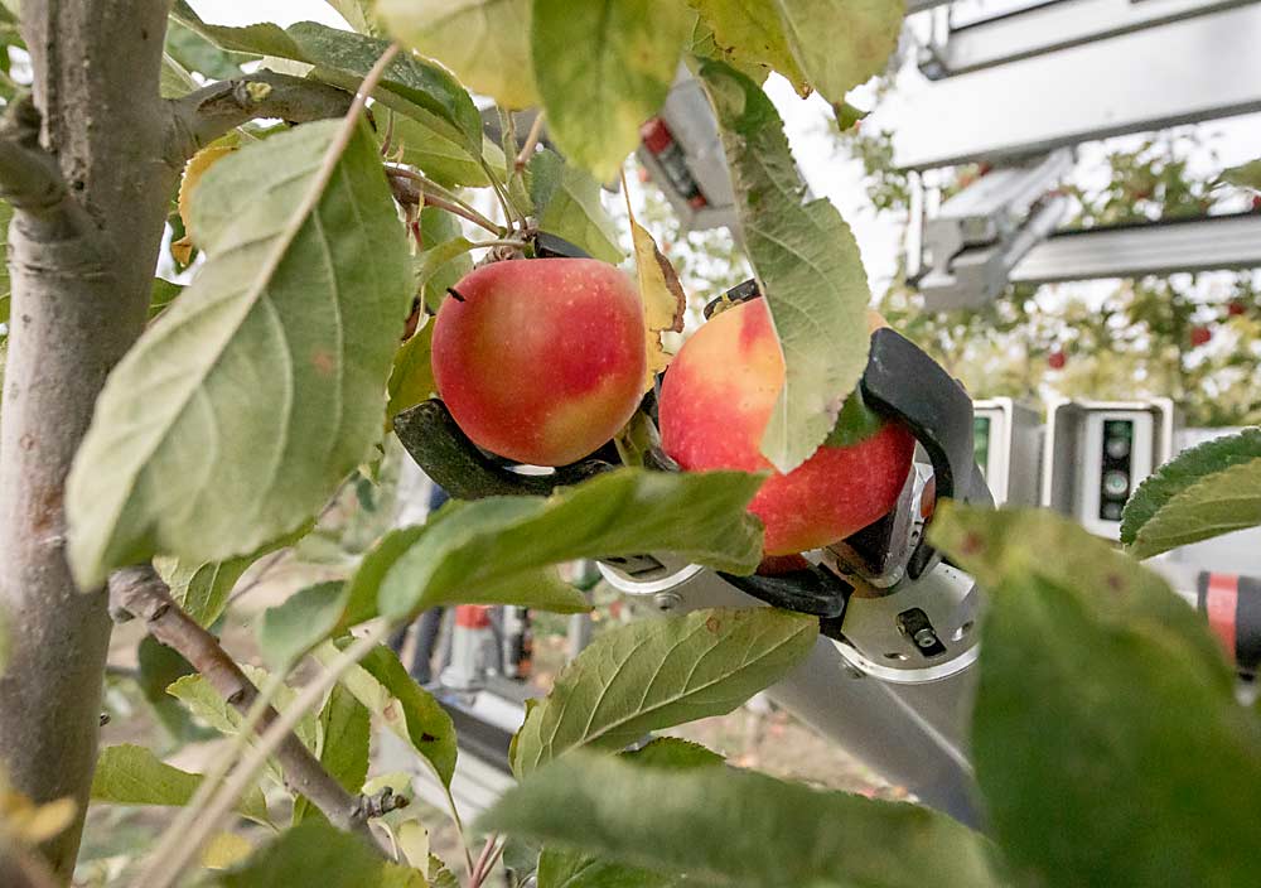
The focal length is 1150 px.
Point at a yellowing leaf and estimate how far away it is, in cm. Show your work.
Location: (655, 293)
Endpoints: (624, 177), (667, 366)
Apparent span = sqrt((667 - 624)**2 + (366 - 177)**2) = 194 px
Physical span ~ 5.9 cm
Depth = focal length * physical span / apparent span = 1150 * 5.9 / 194 = 35.0 cm
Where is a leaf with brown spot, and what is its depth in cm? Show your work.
Location: (662, 679)
Endpoints: (516, 739), (816, 621)
Apparent span = sqrt((816 - 516)**2 + (739 - 621)**2) = 322 px
Physical span ~ 9.1 cm
Depth = focal length * physical span / apparent span = 1150 * 9.1 / 322 = 32.5 cm
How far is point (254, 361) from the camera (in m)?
0.23
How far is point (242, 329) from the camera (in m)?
0.24
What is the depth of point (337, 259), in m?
0.25
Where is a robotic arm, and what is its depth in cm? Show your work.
Location: (844, 584)
Endpoints: (425, 403), (975, 655)
Apparent span = sqrt((975 - 425)**2 + (655 - 403)**2) = 605 px
Physical span ~ 20.9 cm
Depth = focal length * physical span / apparent span = 1150 * 20.9 / 605 = 39.7 cm
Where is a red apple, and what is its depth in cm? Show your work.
Location: (735, 428)
Endpoints: (680, 350), (866, 524)
Apparent span = sqrt((866 - 680)**2 + (524 - 350)**2) = 255 px
Physical span ~ 6.9 cm
Depth = focal length * physical span / apparent span = 1150 * 6.9 / 255 = 31.1 cm
